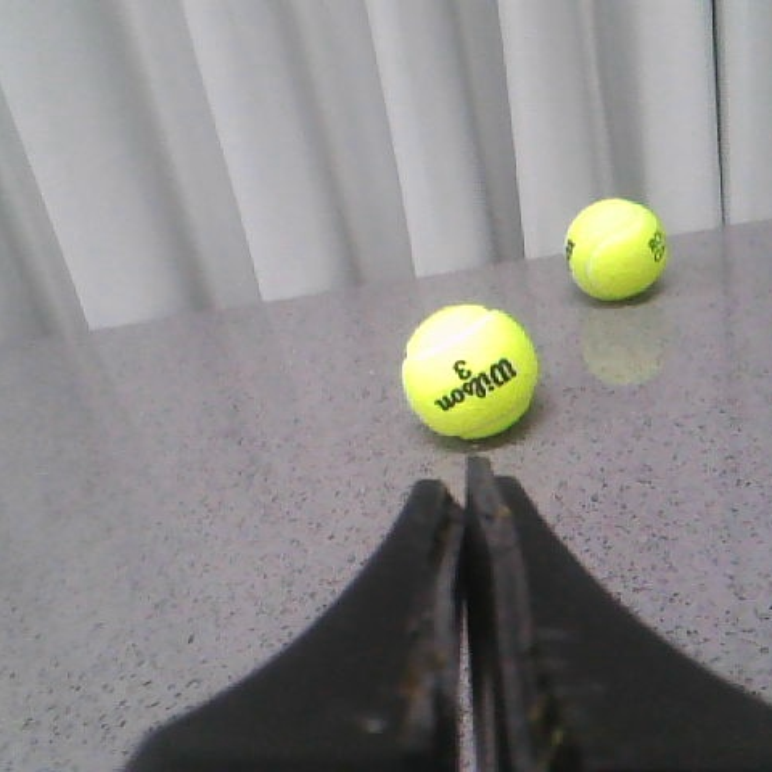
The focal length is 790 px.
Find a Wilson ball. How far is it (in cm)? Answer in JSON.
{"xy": [468, 362], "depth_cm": 36.7}
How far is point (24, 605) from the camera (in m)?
0.345
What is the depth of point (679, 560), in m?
0.294
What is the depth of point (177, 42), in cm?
60.4
